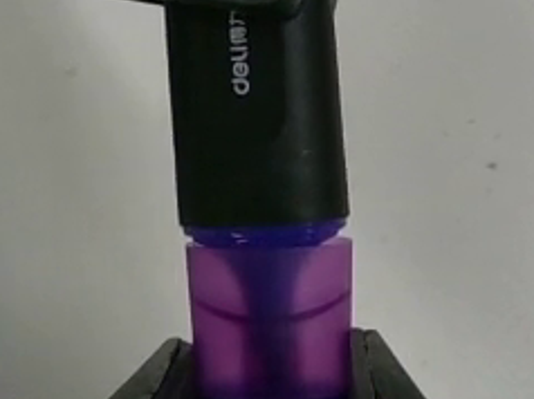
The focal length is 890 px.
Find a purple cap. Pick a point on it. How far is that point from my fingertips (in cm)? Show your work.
Where the fingertips would meet: at (276, 352), depth ≈ 14.9 cm
Purple cap: at (270, 303), depth ≈ 13.7 cm
Forward = object depth − fingertip depth = 13.7 − 14.9 = -1.2 cm
Right of the fingertips ≈ 0.0 cm
Down from the fingertips ≈ -0.9 cm
Straight-line distance = √(forward² + right² + down²) = √((-1.2)² + 0.0² + (-0.9)²) = 1.5 cm
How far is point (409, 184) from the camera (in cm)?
32.0
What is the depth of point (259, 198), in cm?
13.4
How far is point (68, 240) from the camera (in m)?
0.336
